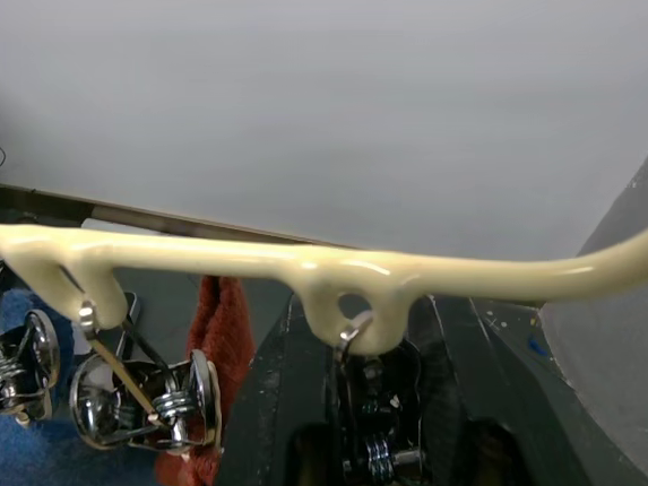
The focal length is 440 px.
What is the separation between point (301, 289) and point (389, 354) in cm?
2.0

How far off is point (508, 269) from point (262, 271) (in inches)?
1.42

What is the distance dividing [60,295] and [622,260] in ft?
0.29

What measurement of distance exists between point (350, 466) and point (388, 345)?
0.74 inches

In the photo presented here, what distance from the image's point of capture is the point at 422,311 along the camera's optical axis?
0.08m

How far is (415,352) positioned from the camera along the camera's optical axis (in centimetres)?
7.3

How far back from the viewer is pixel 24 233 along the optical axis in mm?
67

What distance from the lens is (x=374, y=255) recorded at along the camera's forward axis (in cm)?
6.3

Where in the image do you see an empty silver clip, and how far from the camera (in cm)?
(369,456), 6.7 cm

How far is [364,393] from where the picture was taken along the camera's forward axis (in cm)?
7.1

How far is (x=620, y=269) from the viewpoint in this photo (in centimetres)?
6.7

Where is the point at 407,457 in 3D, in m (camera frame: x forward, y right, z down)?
(0.067, 0.013, 0.033)

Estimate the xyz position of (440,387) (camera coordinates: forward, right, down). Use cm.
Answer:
(6.4, 1.7, 2.1)

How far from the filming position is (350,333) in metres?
0.07

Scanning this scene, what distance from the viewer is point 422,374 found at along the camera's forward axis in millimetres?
71
